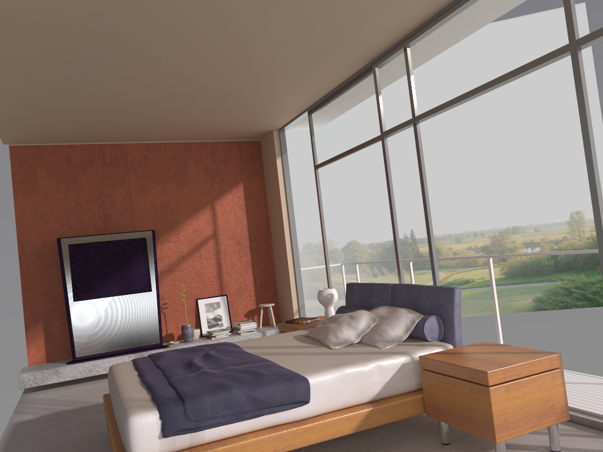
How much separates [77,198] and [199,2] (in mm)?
4312

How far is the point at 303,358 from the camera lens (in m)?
3.72

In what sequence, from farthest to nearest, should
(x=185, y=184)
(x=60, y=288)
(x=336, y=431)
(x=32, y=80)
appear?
(x=185, y=184) → (x=60, y=288) → (x=32, y=80) → (x=336, y=431)

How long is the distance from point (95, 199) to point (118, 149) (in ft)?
2.55

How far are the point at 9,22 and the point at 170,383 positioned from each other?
2.74 meters

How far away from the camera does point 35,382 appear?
20.4 feet

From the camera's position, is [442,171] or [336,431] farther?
[442,171]

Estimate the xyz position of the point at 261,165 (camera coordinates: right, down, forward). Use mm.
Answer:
(-624, -956, 8194)

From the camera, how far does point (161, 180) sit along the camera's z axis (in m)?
7.57

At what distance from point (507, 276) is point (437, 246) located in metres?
3.20

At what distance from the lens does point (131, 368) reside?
410 centimetres

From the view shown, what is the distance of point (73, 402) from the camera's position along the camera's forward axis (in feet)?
18.4

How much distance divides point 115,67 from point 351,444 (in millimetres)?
3712

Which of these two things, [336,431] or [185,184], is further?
[185,184]

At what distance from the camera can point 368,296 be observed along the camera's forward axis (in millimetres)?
4889

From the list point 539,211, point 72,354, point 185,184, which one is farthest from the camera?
point 539,211

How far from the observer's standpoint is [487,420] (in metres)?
2.87

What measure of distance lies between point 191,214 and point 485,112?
61.3 ft

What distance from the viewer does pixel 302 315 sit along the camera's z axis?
24.9 feet

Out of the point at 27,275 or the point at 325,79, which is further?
the point at 27,275

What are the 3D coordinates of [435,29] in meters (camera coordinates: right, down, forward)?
(1.14, -1.68, 4.45)

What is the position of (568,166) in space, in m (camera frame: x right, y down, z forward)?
(11.23, -2.49, 21.97)

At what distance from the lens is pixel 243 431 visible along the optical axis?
302 cm
